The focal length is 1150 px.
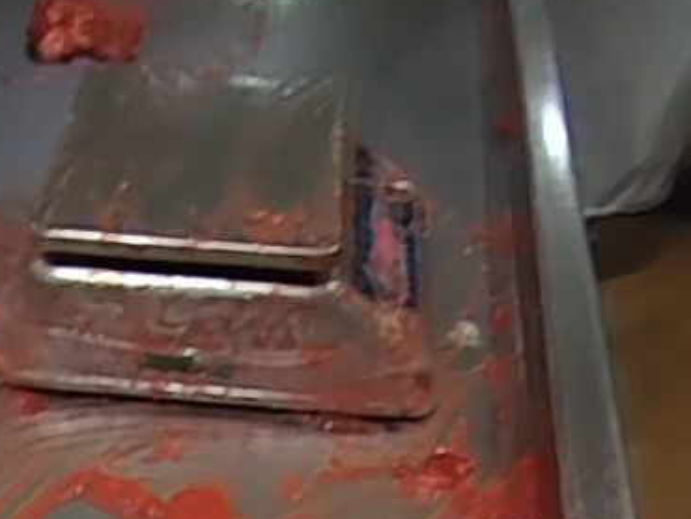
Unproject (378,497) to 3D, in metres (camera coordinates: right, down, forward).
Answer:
(0.020, 0.143, 0.691)

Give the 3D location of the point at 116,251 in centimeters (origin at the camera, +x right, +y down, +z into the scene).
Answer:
(-13.5, -0.6, 67.4)

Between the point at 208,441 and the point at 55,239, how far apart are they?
159mm

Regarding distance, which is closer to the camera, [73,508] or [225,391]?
[73,508]

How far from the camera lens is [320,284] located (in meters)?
0.699

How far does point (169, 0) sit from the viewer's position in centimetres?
125.6

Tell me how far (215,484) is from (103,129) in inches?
9.43

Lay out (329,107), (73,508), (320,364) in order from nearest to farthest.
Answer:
(73,508), (320,364), (329,107)

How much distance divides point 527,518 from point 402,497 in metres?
0.073

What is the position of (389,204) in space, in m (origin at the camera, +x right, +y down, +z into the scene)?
(0.029, -0.037, 0.814)

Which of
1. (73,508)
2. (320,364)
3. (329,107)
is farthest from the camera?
(329,107)

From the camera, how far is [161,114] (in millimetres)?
783

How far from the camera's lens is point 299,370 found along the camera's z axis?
2.366 ft

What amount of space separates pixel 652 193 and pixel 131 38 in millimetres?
1289

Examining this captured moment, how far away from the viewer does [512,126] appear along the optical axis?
106.6 cm

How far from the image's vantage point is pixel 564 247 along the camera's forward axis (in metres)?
0.818

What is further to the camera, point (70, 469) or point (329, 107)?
point (329, 107)

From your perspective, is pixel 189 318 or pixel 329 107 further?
pixel 329 107

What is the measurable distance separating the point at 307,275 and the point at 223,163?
5.34 inches

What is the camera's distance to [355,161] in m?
0.856

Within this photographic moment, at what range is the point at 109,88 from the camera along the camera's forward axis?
781mm

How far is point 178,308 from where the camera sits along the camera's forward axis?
70.2cm

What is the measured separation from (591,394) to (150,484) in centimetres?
27.6
